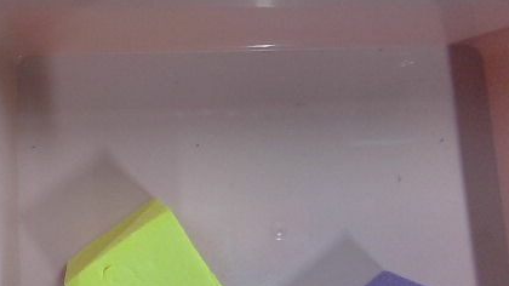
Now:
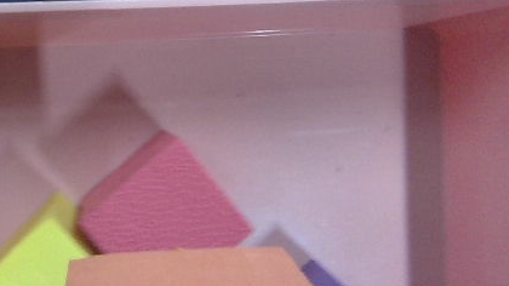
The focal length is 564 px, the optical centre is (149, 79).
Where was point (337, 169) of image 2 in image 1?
[397, 179]
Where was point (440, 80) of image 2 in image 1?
[487, 93]
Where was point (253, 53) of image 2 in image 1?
[310, 65]
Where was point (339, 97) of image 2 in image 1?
[394, 108]
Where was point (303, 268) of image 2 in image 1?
[371, 281]
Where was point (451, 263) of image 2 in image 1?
out of view
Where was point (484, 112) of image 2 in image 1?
out of view
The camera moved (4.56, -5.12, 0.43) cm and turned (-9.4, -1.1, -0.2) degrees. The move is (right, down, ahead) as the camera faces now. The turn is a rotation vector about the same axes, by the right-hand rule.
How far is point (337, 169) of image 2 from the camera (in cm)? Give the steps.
Same point in image 1: (397, 179)
Lens distortion: small
Corrected for the turn = (397, 179) rotated by (9.4, 1.1, 0.2) degrees = (406, 87)
Parallax in y = 87 − 169 = -82 px
Pixels from centre = 87 − 79 = 8 px
Depth = (focal length × move down − pixels from centre × move ahead) / parallax = (564 × (-5.12) − 8 × 0.43) / (-82) = (-2887.68 − 3.44) / (-82) = -2891.12 / (-82) = 35.3 cm
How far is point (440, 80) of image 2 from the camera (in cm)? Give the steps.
Same point in image 1: (487, 93)
Lens distortion: small
Corrected for the turn = (487, 93) rotated by (9.4, 1.1, 0.2) degrees = (505, 1)
Parallax in y = 1 − 80 = -79 px
Pixels from centre = 1 − 79 = -78 px
Depth = (focal length × move down − pixels from centre × move ahead) / parallax = (564 × (-5.12) − (-78) × 0.43) / (-79) = (-2887.68 − (-33.54)) / (-79) = -2854.14 / (-79) = 36.1 cm
